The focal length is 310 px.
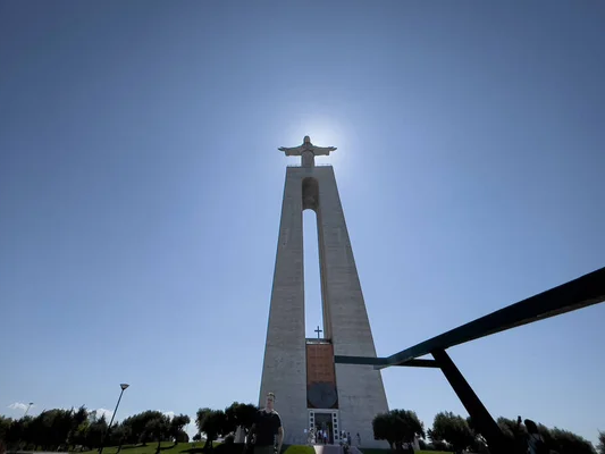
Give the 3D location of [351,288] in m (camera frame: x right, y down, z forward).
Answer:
(3.78, 4.86, 24.33)

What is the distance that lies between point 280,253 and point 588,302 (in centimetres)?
2476

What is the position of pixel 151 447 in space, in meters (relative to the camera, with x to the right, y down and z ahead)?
(-10.26, 14.99, 20.36)

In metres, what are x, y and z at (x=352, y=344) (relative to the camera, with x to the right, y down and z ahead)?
(3.45, 8.23, 21.73)

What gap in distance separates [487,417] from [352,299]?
72.2ft

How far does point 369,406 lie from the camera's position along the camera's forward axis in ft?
63.6

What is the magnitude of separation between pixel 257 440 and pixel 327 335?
22.8 metres

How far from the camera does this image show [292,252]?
86.0 ft

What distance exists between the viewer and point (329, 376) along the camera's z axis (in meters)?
21.2

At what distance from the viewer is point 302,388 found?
19.9 m

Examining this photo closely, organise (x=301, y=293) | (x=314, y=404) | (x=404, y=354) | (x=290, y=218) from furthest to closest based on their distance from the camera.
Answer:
(x=290, y=218)
(x=301, y=293)
(x=314, y=404)
(x=404, y=354)

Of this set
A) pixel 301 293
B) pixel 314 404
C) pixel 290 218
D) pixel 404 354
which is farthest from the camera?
pixel 290 218

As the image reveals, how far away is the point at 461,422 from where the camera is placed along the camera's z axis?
1490cm

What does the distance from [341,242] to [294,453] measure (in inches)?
645

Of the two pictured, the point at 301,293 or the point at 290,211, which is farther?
the point at 290,211

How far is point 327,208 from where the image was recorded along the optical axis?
29064 millimetres

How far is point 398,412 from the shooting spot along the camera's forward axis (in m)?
15.2

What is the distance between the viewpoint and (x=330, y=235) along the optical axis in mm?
27161

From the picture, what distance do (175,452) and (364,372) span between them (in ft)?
40.2

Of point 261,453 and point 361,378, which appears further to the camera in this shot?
point 361,378

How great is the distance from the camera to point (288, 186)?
30.6 metres

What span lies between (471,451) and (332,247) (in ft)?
50.4

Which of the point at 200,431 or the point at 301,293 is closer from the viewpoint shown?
the point at 200,431
